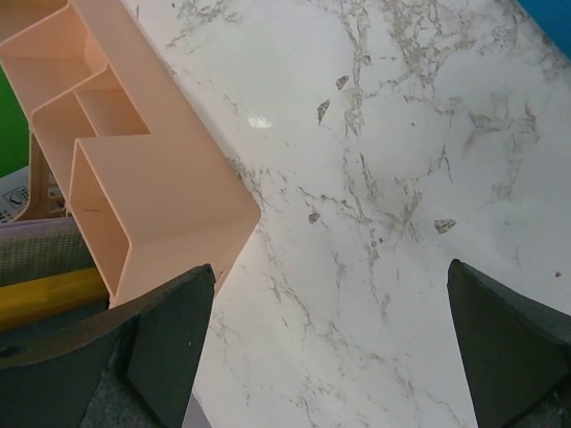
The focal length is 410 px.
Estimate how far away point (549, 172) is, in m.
0.15
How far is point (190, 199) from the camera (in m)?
0.26
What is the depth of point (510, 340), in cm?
9.6
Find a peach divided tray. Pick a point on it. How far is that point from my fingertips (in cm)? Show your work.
Where the fingertips would meet: at (329, 273), depth ≈ 14.9 cm
Peach divided tray: at (159, 204), depth ≈ 24.1 cm
Ahead = object depth - fingertip depth = 24.1 - 14.9 = 9.2 cm
Right of the fingertips ≈ -10.2 cm
Down from the fingertips ≈ -2.9 cm
Distance = √(ahead² + right² + down²) = √(9.2² + (-10.2)² + (-2.9)²) = 14.0 cm
